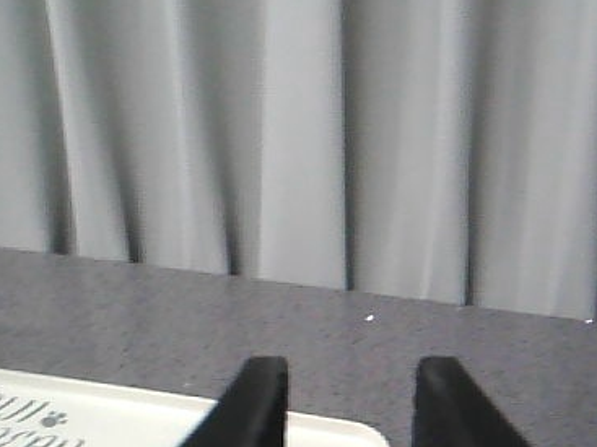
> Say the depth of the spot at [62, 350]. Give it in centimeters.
Somewhere near 75.6 centimeters.
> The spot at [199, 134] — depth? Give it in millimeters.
Close to 823 millimeters.
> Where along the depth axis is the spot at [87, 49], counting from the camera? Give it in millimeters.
About 829 millimeters from the camera.
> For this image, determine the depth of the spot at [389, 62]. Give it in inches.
Somewhere near 30.0 inches.
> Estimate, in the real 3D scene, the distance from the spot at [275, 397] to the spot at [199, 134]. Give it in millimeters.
Looks like 735 millimeters.
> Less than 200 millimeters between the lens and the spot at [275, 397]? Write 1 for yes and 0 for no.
1
